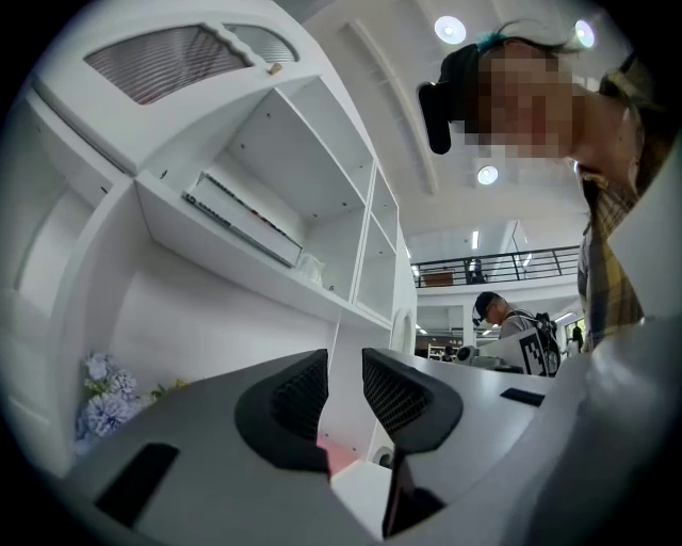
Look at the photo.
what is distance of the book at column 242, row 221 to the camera 0.169 m.
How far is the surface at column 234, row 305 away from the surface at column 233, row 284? 0.055 m.
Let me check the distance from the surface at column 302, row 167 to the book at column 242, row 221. 0.302 m.
